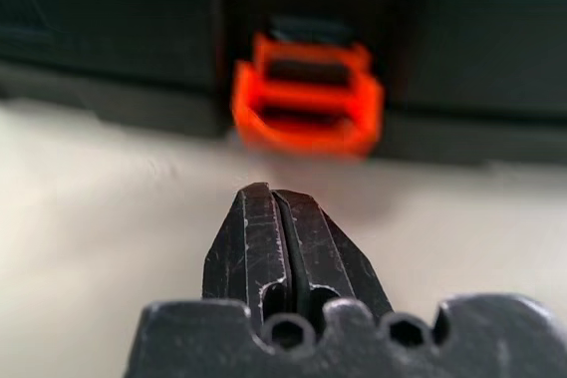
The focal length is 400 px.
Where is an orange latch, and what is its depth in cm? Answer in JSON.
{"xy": [306, 97], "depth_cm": 8.7}
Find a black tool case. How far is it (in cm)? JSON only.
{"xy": [134, 37], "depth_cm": 8.4}
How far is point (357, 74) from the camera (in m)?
0.085
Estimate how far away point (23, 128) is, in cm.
12.2
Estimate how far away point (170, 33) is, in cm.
8.1
